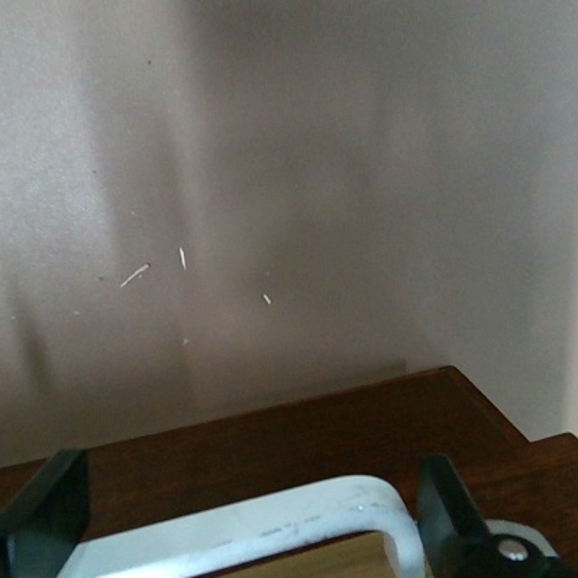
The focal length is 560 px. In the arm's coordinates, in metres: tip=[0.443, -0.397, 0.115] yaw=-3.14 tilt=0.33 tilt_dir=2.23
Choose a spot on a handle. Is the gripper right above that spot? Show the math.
Handle: at (255, 539)
Going straight down, the gripper lands at: (253, 467)
Offset right in the image ~ -0.004 m
Offset up in the image ~ 0.004 m
Image right, in the arm's axes = (cos(yaw), sin(yaw)) = (cos(-3.14), sin(-3.14)) = (-1.000, -0.002)
Image up, in the arm's axes = (-sin(yaw), cos(yaw)) = (0.002, -1.000)
Move = offset right * image right + offset up * image up = -0.004 * (-1.000, -0.002) + 0.004 * (0.002, -1.000) = (0.004, -0.004) m
New position = tip + move = (0.443, -0.397) + (0.004, -0.004) = (0.447, -0.401) m
Distance to move = sqrt(0.004**2 + (-0.004)**2) = 0.006 m
Lined up (within 0.02 m)? 0.006 < 0.02, so yes
